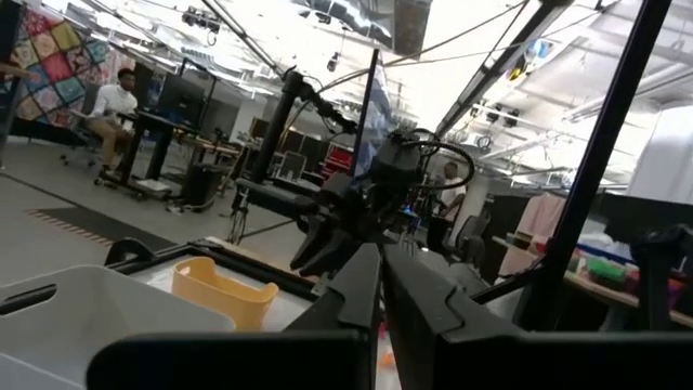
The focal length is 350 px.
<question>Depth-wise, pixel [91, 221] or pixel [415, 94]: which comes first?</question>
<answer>pixel [91, 221]</answer>
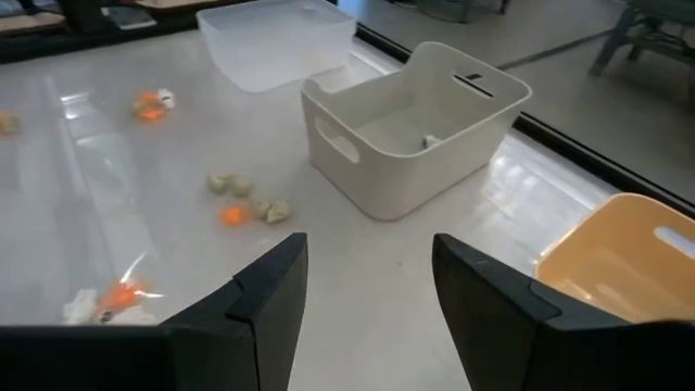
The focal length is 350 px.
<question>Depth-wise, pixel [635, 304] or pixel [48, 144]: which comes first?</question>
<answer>pixel [635, 304]</answer>
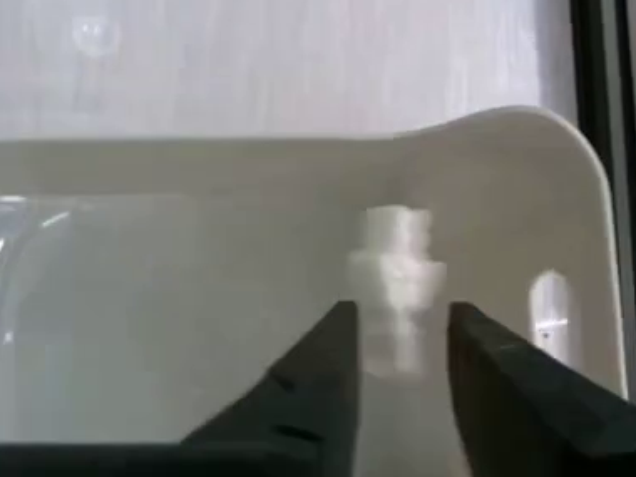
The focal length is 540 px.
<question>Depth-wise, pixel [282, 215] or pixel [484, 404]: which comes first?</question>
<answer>pixel [484, 404]</answer>
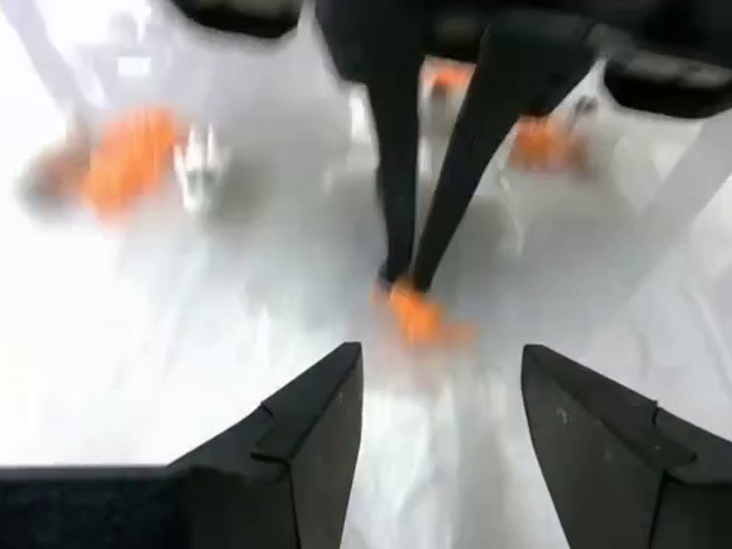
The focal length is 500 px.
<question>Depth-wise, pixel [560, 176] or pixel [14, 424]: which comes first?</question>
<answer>pixel [14, 424]</answer>
